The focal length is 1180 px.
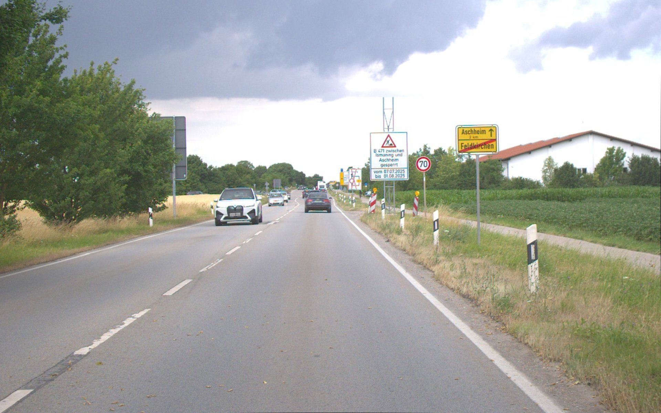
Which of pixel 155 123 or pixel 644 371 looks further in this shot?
pixel 155 123

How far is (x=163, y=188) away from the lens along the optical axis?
55.2m

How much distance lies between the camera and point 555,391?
9025 millimetres

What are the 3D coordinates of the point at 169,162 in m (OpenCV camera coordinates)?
(-7.21, -1.79, 53.46)

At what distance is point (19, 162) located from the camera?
35489 mm

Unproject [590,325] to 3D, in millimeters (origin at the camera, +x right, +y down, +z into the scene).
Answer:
(2620, 1219, 11761)

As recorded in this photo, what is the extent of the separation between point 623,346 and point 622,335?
0.44 metres

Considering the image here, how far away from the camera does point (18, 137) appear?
110ft

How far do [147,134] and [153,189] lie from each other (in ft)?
32.6

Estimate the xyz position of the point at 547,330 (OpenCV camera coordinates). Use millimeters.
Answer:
(2229, 1292, 12008)

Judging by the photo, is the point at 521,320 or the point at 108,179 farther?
the point at 108,179

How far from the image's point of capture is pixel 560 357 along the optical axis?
10.3 metres

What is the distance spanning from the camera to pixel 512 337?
40.3ft

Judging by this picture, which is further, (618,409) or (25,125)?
(25,125)

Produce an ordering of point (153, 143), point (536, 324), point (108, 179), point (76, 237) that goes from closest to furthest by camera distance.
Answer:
point (536, 324) → point (76, 237) → point (108, 179) → point (153, 143)

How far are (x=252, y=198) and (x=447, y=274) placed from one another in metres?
33.6

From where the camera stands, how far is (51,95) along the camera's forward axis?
35.3 meters

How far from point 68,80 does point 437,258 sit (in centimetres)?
1525

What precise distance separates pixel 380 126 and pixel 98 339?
49.8m

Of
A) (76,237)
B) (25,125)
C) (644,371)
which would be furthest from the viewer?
(76,237)

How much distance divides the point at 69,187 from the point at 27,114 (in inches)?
428

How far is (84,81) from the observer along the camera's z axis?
36.1 metres

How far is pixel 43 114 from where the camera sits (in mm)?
33706
